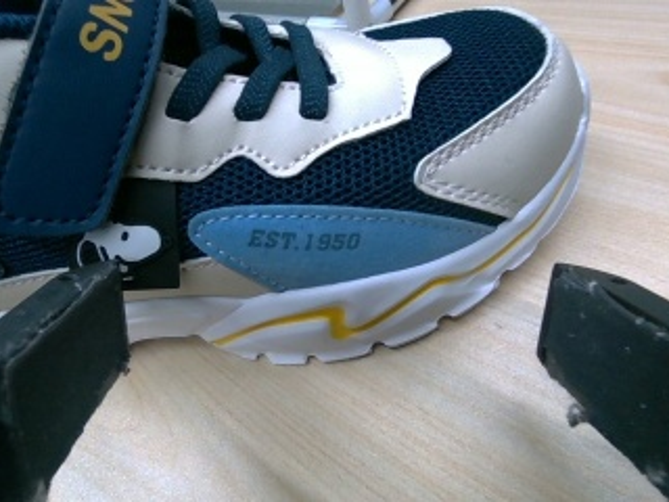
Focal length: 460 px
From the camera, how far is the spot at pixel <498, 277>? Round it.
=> approx. 5 inches
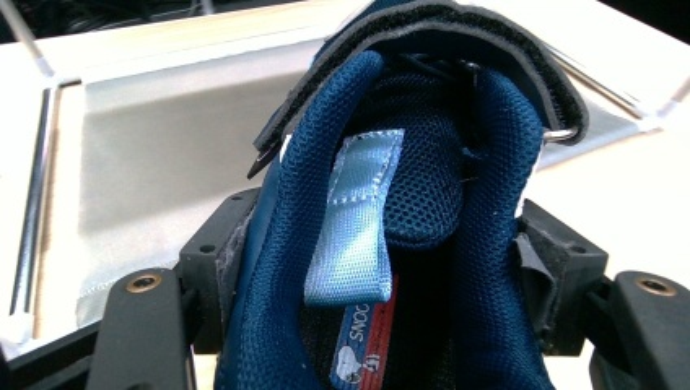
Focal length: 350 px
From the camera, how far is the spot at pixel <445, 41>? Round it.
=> approx. 3 inches
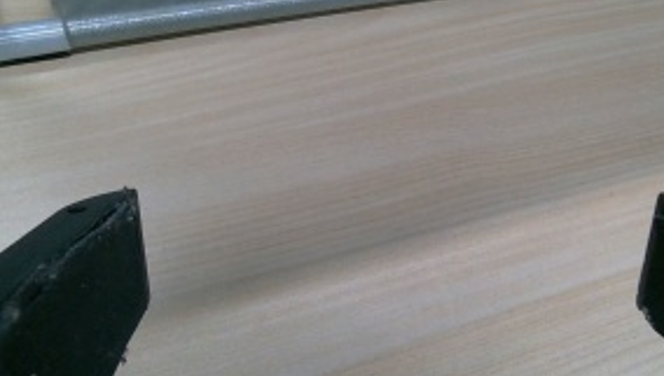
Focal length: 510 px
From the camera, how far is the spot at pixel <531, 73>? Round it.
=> approx. 8 inches
